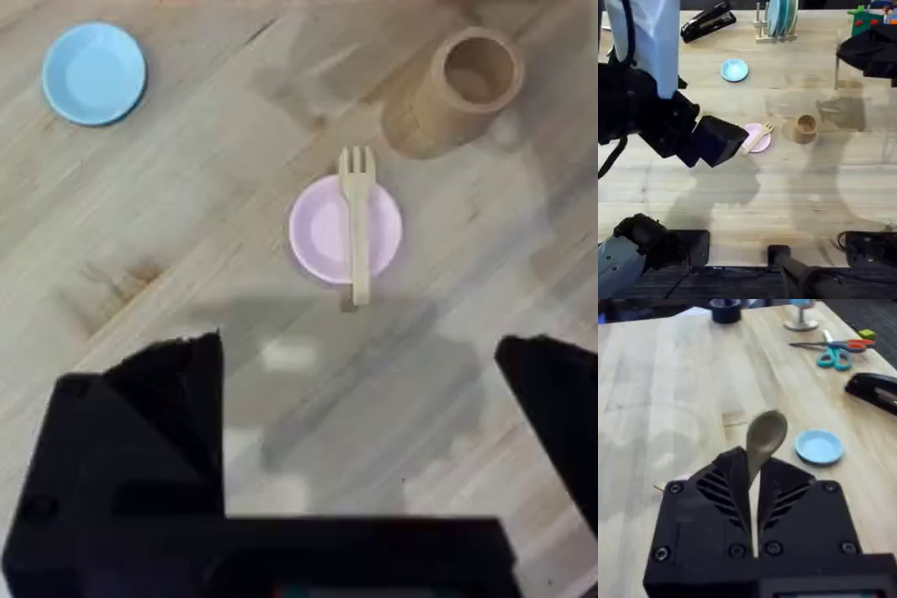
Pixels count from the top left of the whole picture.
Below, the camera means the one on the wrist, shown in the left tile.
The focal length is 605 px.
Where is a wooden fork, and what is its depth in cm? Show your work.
Location: (356, 223)
Edge pixels: (356, 146), (356, 306)
Size in pixels = 306 - 146 = 160 px
True size ≈ 11.7 cm
Depth = focal length · true size / size in pixels = 605 · 11.7 / 160 = 44.2 cm
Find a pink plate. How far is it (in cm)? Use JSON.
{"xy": [321, 236], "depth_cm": 44.0}
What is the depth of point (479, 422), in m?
0.424
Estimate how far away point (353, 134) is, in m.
0.448
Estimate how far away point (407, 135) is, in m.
0.445
